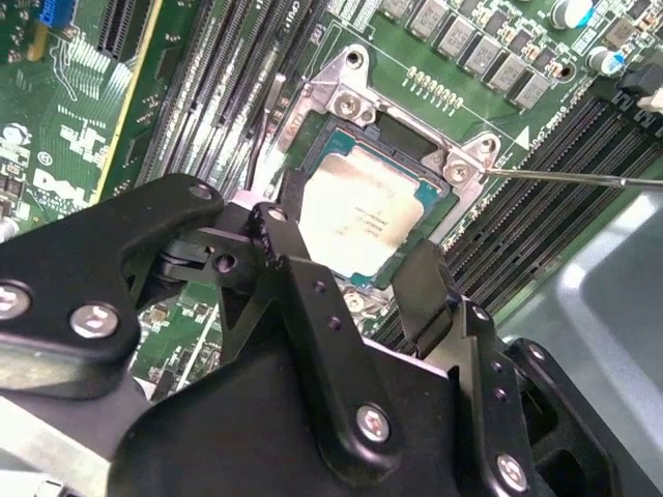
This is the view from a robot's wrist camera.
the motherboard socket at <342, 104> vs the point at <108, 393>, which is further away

the motherboard socket at <342, 104>

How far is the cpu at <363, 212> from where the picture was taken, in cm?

15cm

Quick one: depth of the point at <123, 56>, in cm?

13cm

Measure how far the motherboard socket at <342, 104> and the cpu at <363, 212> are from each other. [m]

0.04m

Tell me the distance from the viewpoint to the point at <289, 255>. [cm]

10cm

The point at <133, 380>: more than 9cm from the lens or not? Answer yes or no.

no

